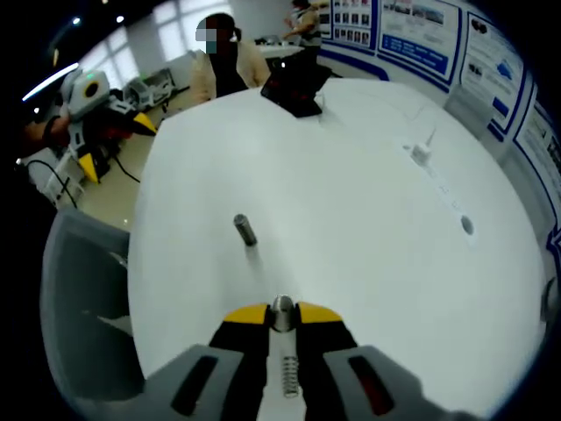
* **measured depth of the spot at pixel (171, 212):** 270 millimetres
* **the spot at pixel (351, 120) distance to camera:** 379 millimetres
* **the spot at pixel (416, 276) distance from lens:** 189 millimetres
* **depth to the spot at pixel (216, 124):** 408 millimetres
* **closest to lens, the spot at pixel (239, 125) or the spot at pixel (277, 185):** the spot at pixel (277, 185)
